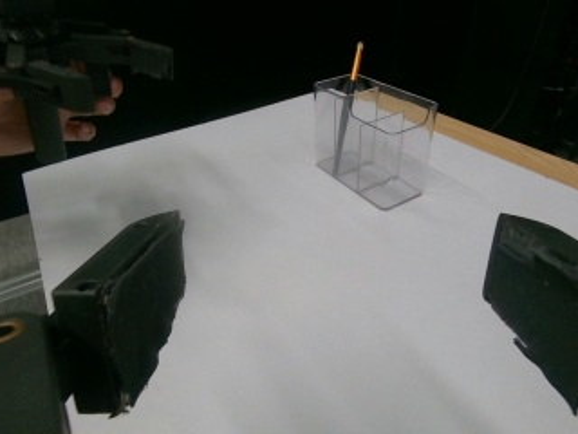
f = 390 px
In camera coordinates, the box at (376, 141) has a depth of 37.1 centimeters.
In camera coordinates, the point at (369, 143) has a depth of 38.1 centimeters.
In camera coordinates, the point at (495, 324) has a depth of 28.3 centimeters.
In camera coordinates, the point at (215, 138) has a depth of 56.4 centimeters.
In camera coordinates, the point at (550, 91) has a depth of 156.0 centimeters.
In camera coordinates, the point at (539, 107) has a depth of 158.2 centimeters.
